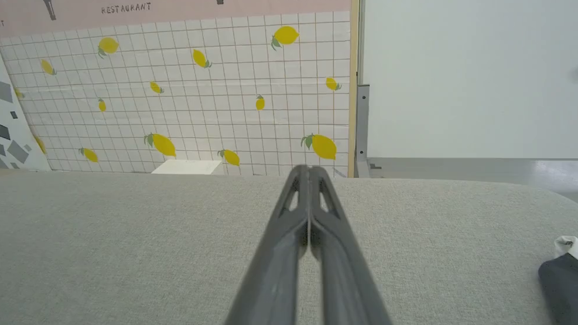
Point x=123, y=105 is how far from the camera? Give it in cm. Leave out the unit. 103.2
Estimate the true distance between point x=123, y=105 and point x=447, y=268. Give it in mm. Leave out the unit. 1106
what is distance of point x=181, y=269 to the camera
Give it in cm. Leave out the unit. 29.4
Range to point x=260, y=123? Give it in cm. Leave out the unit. 96.6
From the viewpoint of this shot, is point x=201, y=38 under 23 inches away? No
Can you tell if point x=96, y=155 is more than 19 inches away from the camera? Yes
